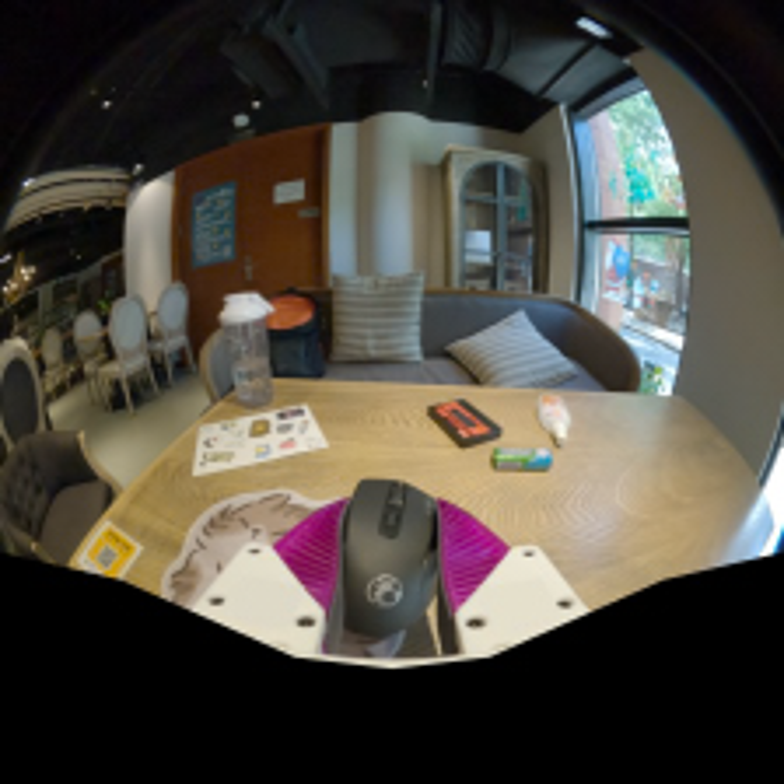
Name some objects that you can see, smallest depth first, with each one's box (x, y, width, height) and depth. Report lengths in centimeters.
green battery: [494, 448, 59, 24]; 39.9 cm
sticker sheet: [192, 406, 137, 70]; 44.8 cm
clear plastic water bottle: [220, 294, 53, 116]; 48.7 cm
white bottle: [539, 392, 31, 56]; 49.4 cm
black and orange box: [427, 399, 73, 49]; 49.6 cm
white chair: [200, 329, 34, 73]; 114.0 cm
gray sofa: [308, 290, 332, 102]; 116.8 cm
striped pillow: [444, 312, 134, 76]; 125.6 cm
black and orange backpack: [266, 287, 60, 91]; 134.9 cm
striped pillow: [329, 273, 95, 87]; 140.9 cm
white chair: [150, 284, 46, 101]; 246.6 cm

